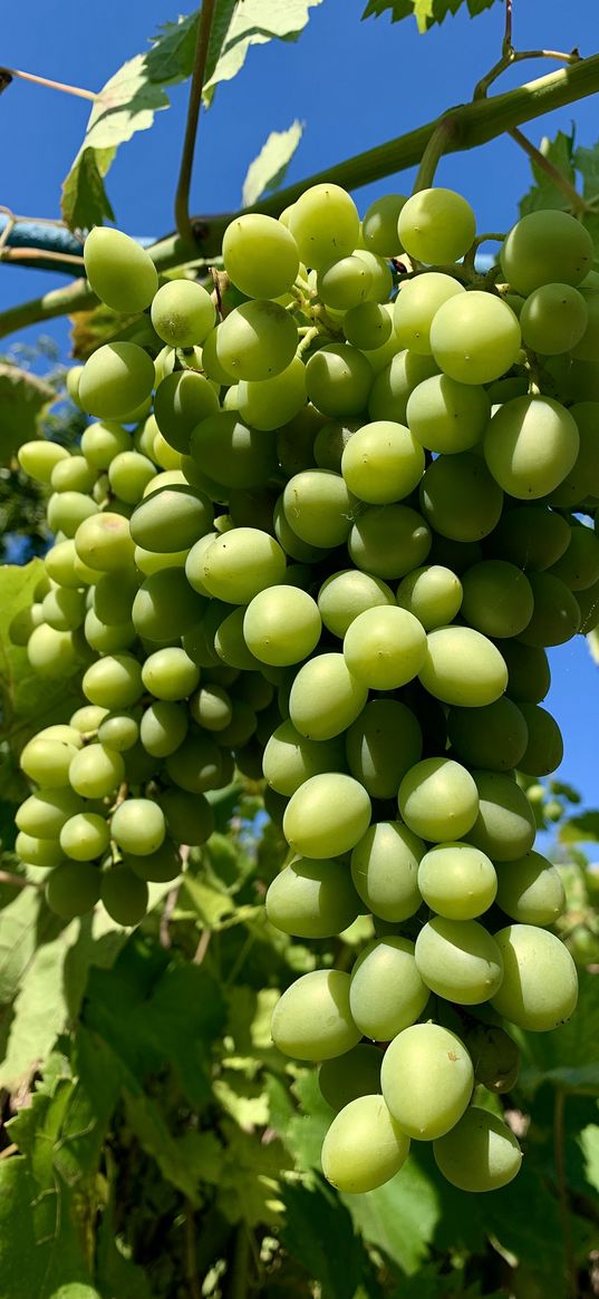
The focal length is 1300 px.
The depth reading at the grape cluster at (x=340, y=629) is 0.263 metres.
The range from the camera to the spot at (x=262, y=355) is 0.263 metres.
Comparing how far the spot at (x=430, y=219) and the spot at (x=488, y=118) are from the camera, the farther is the spot at (x=488, y=118).
